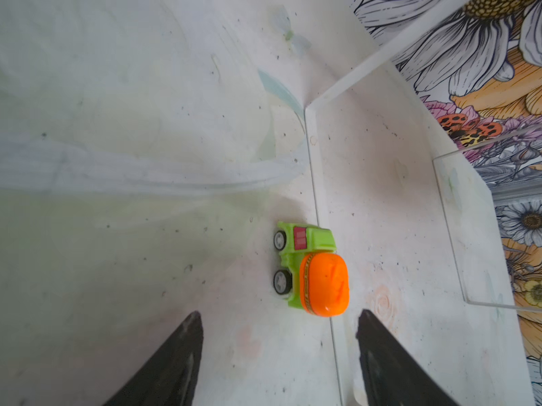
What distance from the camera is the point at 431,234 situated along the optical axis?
289 mm

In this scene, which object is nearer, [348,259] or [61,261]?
[61,261]

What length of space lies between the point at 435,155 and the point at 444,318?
9.27 inches

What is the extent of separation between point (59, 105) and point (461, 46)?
1.519ft

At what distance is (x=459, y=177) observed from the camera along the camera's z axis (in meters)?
0.428

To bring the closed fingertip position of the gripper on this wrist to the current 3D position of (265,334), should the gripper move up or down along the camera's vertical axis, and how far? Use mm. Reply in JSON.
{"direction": "down", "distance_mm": 20}

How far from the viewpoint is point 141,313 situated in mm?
98

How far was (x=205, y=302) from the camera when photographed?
113 millimetres

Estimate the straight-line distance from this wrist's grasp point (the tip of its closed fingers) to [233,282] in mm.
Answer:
37

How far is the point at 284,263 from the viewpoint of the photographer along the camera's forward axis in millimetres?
134

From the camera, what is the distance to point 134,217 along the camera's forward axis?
0.102 metres

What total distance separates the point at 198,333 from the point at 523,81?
1.812 ft

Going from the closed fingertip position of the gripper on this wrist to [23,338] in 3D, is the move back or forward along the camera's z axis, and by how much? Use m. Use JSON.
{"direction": "back", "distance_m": 0.017}

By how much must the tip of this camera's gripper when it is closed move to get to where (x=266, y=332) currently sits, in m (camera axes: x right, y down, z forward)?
(-0.006, 0.019, 0.033)

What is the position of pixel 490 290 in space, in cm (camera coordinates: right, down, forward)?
(40.5, 15.0, 40.6)

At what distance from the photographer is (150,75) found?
11.7 centimetres

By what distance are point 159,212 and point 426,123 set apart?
431mm

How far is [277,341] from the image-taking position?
0.132 meters

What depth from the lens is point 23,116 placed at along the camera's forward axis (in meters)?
0.087

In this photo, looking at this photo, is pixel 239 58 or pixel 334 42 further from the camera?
pixel 334 42

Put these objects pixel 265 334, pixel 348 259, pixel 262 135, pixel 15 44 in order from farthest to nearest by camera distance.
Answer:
pixel 348 259
pixel 262 135
pixel 265 334
pixel 15 44

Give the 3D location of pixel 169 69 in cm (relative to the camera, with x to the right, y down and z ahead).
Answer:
(-5.4, -6.7, 12.3)

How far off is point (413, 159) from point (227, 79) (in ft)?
0.913

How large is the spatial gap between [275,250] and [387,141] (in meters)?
0.211

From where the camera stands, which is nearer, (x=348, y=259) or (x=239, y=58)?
(x=239, y=58)

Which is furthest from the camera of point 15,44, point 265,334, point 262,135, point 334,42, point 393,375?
point 334,42

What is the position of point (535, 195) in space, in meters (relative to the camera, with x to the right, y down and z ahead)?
(0.694, -0.019, 0.565)
